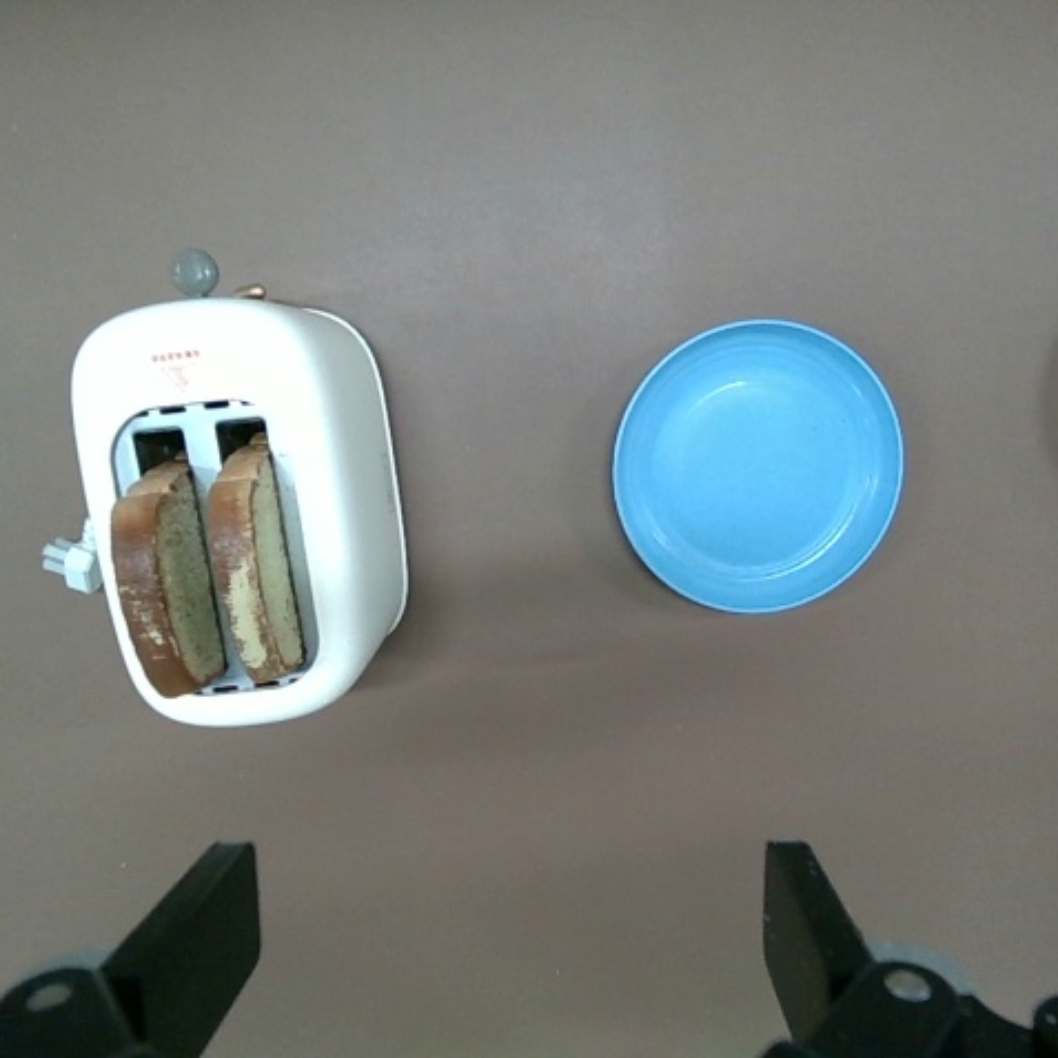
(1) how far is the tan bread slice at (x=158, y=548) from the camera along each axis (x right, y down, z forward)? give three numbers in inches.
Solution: -7.2, 0.2, 15.0
